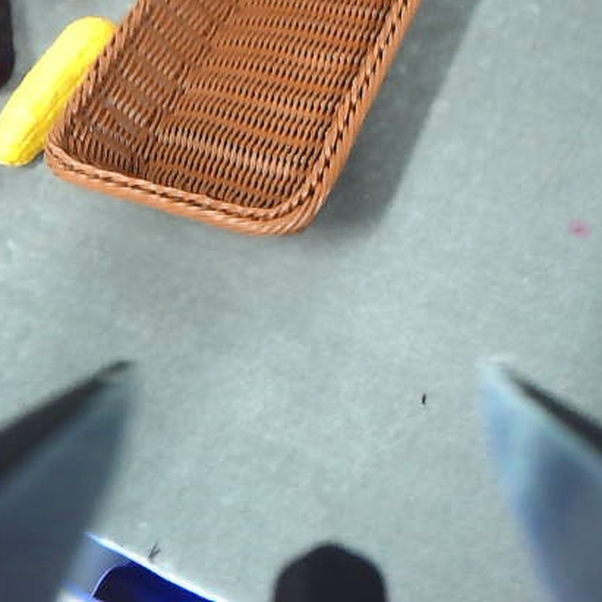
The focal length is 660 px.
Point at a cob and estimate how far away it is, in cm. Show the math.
Pixel: (49, 91)
Opposite edges: (0, 164), (92, 16)
Apparent span = sqrt((92 - 0)^2 + (164 - 16)^2) = 174 px
Real span ≈ 12.9 cm
Depth = focal length * real span / apparent span = 660 * 12.9 / 174 = 48.9 cm
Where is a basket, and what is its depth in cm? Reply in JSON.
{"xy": [346, 103], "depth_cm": 37.2}
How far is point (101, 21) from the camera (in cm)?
49.3
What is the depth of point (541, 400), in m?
0.11
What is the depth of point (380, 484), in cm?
33.8
